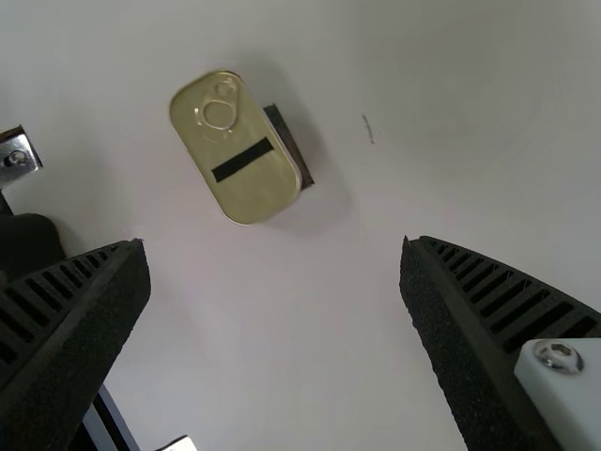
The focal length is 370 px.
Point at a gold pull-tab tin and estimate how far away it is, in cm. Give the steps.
Location: (245, 163)
Edge pixels: (195, 81), (274, 212)
Size in the image = √((274 − 195)² + (212 − 81)²) = 153 px
Actual size ≈ 9.8 cm
Depth = focal length × actual size ÷ size in the image = 370 × 9.8 ÷ 153 = 23.7 cm
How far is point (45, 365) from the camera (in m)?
0.065
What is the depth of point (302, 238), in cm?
28.7
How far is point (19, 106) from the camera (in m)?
0.287
